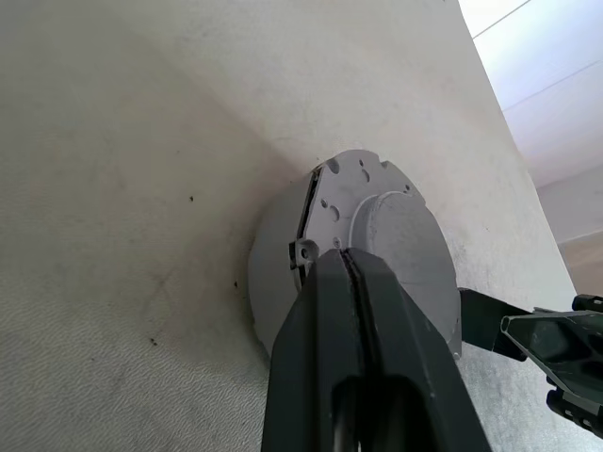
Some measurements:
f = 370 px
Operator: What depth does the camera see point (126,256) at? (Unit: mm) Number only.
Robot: 105
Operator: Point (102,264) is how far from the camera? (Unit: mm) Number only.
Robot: 100
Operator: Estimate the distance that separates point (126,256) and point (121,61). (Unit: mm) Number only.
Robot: 70
